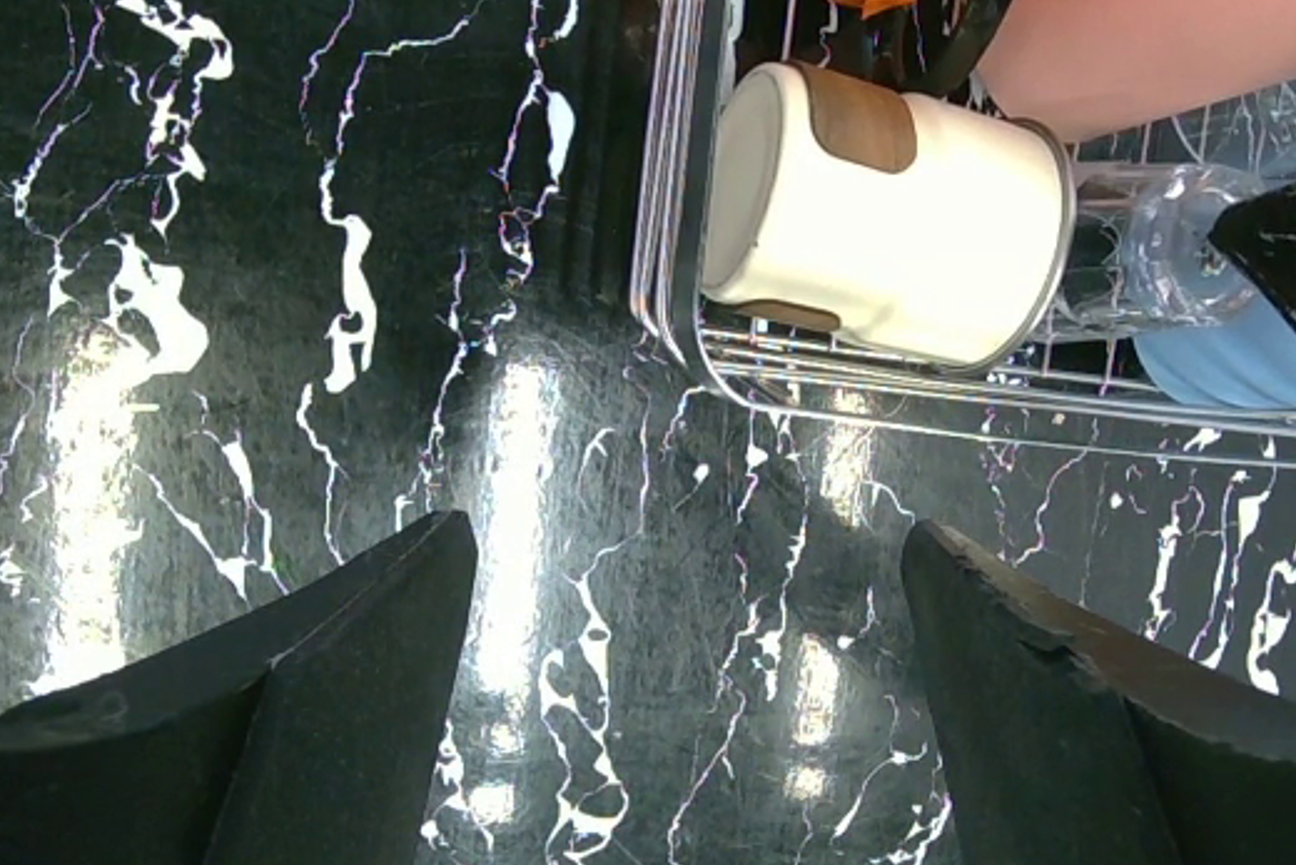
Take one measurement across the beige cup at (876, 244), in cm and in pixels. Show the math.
Physical span ≈ 6.8 cm
Edge pixels: (849, 341), (919, 94)
Span in the image = √((919 - 849)² + (341 - 94)²) = 257 px
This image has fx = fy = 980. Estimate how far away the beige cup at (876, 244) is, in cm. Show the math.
Distance = focal length × physical span / span in the image = 980 × 6.8 / 257 = 25.9 cm
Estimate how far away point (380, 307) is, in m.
0.293
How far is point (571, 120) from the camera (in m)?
0.307
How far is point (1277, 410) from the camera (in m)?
0.345
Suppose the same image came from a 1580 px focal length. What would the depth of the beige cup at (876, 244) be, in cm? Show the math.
Distance = focal length × physical span / span in the image = 1580 × 6.8 / 257 = 41.8 cm
